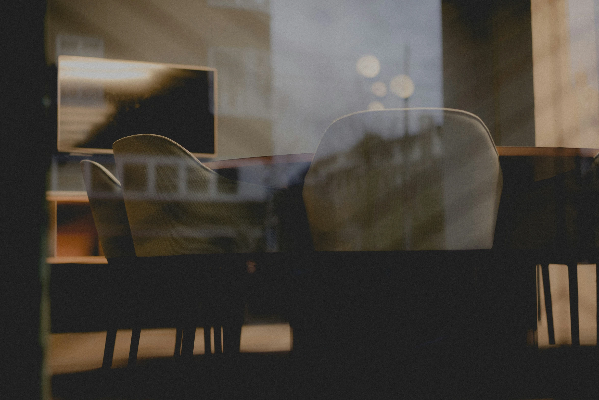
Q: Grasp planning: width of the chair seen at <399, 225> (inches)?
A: 22.3in
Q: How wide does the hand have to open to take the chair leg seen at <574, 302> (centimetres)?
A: 3.5cm
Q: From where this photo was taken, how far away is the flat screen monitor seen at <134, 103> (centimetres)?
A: 362.3cm
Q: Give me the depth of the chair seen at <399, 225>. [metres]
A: 1.464m
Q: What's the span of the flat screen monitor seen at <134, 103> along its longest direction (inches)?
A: 45.2in
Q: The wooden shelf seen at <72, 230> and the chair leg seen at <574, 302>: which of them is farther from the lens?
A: the wooden shelf
